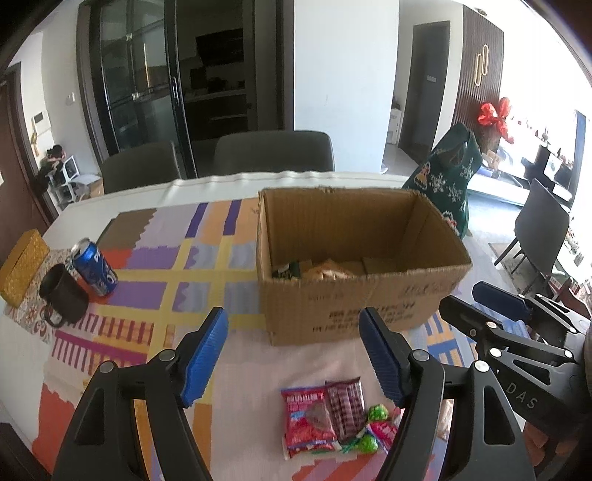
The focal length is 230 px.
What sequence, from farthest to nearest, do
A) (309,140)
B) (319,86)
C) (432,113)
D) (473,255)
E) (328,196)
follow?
(432,113), (319,86), (309,140), (473,255), (328,196)

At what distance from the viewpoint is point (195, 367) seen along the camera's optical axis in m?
0.07

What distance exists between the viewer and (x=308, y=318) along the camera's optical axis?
8.98 inches

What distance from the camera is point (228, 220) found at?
0.49 metres

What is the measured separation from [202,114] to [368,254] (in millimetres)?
3373

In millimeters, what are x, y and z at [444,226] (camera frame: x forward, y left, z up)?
(245, -195, 32)

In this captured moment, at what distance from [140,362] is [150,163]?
2.379 feet

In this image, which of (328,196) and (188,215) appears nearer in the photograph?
(328,196)

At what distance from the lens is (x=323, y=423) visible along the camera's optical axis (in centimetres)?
19.8

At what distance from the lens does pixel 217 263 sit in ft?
1.30

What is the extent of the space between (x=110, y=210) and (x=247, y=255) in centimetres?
54.0

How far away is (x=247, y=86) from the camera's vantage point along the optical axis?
122.9 cm

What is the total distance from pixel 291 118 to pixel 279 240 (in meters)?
1.14

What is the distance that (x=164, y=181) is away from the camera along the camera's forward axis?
71.9 centimetres

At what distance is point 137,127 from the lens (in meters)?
1.20

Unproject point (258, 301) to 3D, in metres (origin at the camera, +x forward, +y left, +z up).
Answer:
(0.342, 0.053, -0.076)

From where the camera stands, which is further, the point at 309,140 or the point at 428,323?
the point at 309,140
